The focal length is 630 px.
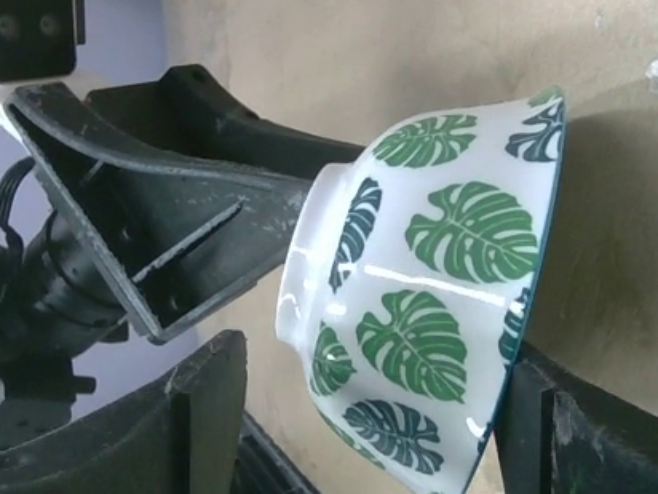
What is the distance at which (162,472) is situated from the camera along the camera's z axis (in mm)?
86

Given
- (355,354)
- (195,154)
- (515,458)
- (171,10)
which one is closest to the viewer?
(515,458)

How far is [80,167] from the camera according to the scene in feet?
0.737

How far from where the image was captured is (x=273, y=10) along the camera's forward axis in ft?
1.419

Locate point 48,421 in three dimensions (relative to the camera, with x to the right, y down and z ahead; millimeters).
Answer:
(-147, 92, 333)

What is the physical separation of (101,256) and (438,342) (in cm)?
14.0

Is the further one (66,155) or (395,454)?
(66,155)

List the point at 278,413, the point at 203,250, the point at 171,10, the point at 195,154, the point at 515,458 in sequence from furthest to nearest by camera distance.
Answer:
the point at 171,10
the point at 278,413
the point at 195,154
the point at 203,250
the point at 515,458

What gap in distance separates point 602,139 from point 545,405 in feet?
0.366

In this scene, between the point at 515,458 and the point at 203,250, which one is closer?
the point at 515,458

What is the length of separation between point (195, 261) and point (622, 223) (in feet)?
0.456

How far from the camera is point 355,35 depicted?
0.321m

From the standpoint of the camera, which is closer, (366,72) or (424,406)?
(424,406)

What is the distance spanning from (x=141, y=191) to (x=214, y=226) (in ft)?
0.108

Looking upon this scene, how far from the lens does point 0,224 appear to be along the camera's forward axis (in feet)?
0.948

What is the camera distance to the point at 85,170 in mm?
225

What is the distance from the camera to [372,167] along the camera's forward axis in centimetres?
14.8

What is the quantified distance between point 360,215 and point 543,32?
0.334 feet

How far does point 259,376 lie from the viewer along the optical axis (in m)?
0.581

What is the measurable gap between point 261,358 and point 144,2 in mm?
528

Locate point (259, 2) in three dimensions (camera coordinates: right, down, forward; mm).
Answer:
(-49, -174, 457)

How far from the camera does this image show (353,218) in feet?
0.472

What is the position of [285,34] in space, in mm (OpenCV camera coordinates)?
(-28, -138, 417)
